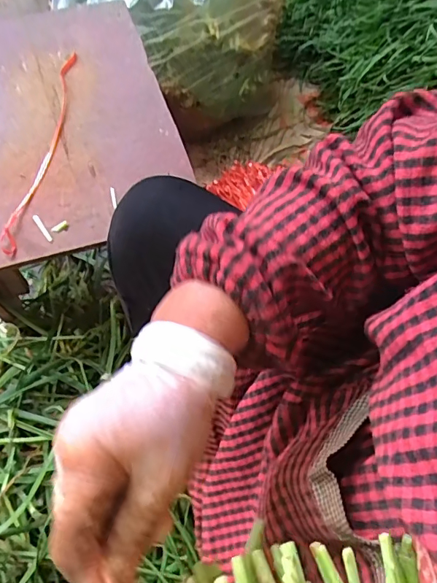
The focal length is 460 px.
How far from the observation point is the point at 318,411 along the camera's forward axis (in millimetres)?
364

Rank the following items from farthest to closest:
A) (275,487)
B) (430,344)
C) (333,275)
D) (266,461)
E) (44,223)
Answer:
(44,223)
(266,461)
(275,487)
(333,275)
(430,344)

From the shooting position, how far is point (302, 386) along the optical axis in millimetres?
362

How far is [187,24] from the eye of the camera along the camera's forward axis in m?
0.84

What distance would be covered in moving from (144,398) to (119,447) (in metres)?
0.03

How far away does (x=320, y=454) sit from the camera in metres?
0.29

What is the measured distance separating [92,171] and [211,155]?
43.0cm

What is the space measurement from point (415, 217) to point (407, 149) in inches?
1.58

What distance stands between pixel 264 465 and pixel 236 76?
0.77 meters

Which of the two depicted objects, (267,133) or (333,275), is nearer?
(333,275)

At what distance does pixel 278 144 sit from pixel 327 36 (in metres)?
0.30

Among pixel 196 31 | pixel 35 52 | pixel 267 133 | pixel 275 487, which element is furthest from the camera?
pixel 267 133

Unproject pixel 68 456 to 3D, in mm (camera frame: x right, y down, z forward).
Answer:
(-73, 80, 224)

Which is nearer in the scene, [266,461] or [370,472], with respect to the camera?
[370,472]

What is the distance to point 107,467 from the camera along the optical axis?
222mm

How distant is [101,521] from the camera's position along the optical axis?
220mm

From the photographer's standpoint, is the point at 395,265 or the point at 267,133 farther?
the point at 267,133

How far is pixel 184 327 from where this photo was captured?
25.5cm

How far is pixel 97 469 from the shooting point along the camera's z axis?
0.22 meters

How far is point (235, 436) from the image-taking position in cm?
44.2

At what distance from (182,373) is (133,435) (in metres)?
0.04

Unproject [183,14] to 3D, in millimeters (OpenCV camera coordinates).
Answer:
(-64, -501, 819)

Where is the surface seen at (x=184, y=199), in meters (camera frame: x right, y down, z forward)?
(-0.034, -0.090, 0.446)
